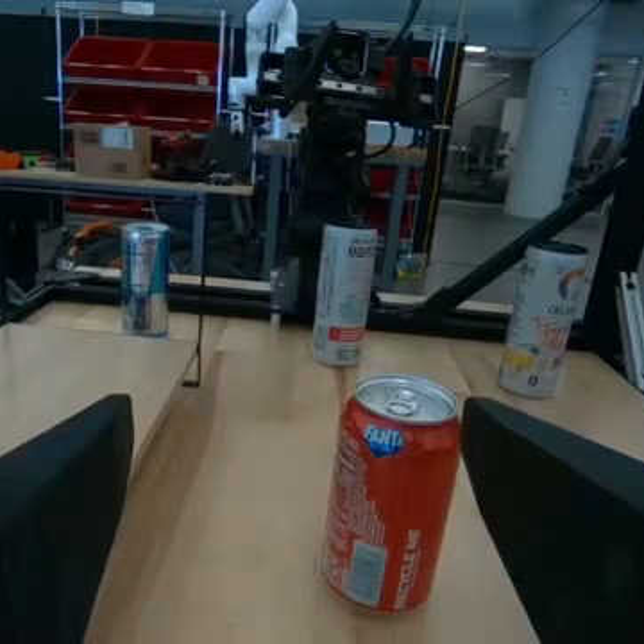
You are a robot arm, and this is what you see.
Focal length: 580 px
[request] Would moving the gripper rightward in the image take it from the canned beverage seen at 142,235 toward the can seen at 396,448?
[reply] yes
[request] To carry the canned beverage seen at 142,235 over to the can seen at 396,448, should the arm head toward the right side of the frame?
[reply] yes
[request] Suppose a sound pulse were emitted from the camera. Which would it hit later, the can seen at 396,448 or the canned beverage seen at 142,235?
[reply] the canned beverage
